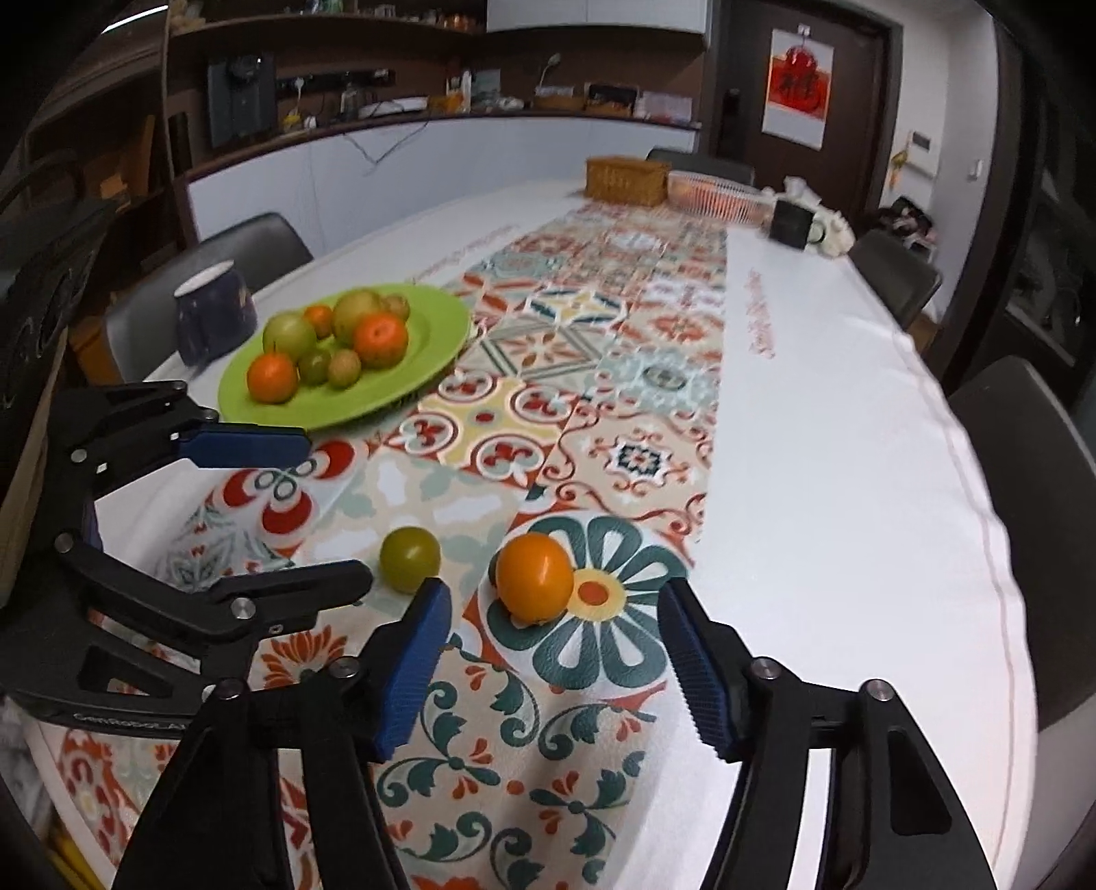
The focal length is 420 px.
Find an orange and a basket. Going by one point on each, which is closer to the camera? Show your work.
Orange: at (534, 576), depth ≈ 16.0 cm
Basket: at (622, 181), depth ≈ 73.6 cm
Comparison: 16.0 < 73.6
Closer: orange
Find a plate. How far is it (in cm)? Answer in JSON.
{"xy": [439, 320], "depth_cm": 32.4}
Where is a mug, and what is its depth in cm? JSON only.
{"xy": [214, 310], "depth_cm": 29.6}
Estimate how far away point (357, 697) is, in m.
0.069
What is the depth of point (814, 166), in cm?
145.8
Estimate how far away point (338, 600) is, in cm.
12.0
